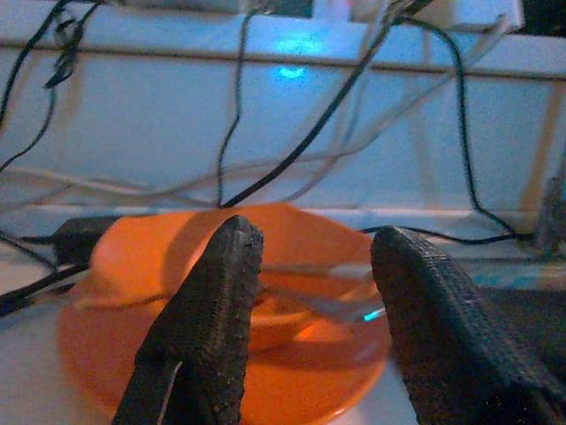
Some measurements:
Is pixel 266,42 less than 80 centimeters from the camera? Yes
distance from camera to pixel 261,91? Looks like 36.5 centimeters.
Pixel 351,18 — depth? Roughly 39.3 centimeters from the viewpoint.
